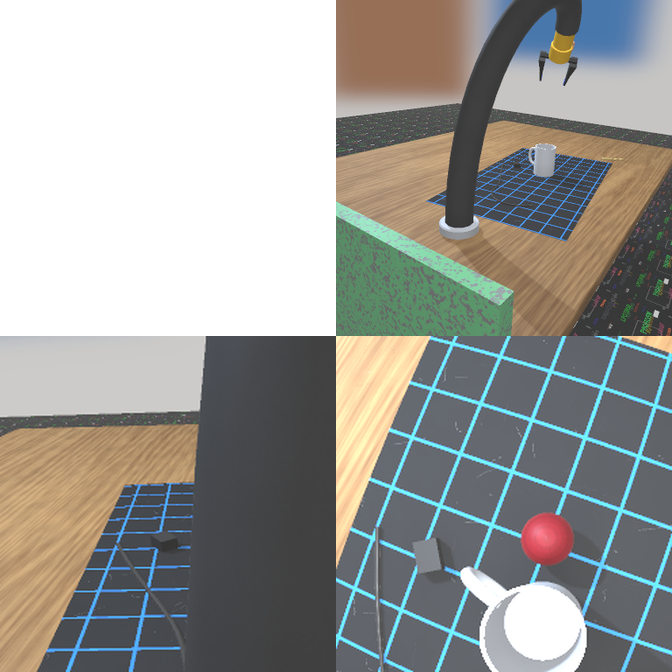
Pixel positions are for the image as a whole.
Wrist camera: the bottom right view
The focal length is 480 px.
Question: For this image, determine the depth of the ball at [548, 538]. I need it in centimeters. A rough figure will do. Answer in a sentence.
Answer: The ball at [548, 538] appears at a camera distance of 37 centimeters.

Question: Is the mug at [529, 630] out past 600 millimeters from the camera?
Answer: no

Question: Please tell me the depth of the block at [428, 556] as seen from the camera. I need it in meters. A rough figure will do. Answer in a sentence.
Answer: Along the camera's viewing axis, the block at [428, 556] is 0.41 meters out.

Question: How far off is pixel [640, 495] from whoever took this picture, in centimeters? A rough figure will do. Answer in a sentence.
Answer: The z-distance from the camera to pixel [640, 495] is 40 centimeters.

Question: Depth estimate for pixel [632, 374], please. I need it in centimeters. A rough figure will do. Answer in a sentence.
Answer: The distance between the lens and pixel [632, 374] is 42 centimeters.

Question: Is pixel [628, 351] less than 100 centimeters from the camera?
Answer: yes

